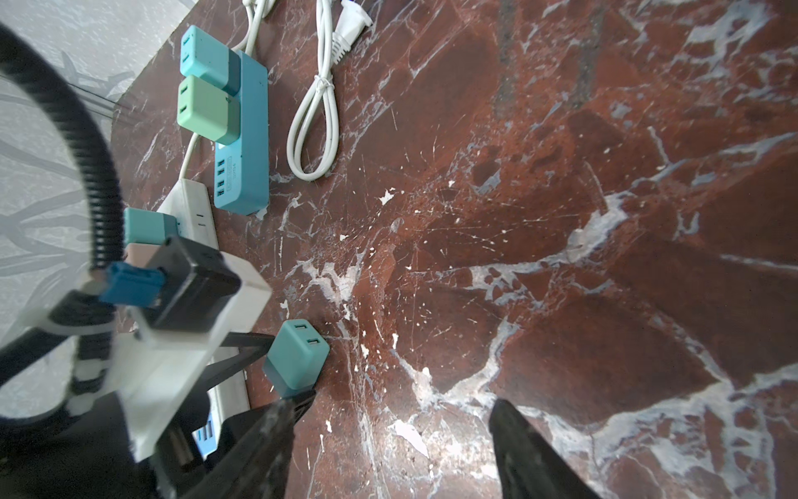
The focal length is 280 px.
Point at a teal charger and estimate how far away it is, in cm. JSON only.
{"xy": [300, 349], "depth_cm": 21.5}
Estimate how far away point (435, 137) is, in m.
0.202
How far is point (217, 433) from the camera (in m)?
0.253
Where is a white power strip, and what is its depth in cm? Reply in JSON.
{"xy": [187, 203], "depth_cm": 33.5}
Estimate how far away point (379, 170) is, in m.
0.225
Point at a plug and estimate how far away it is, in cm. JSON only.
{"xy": [353, 19], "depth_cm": 23.5}
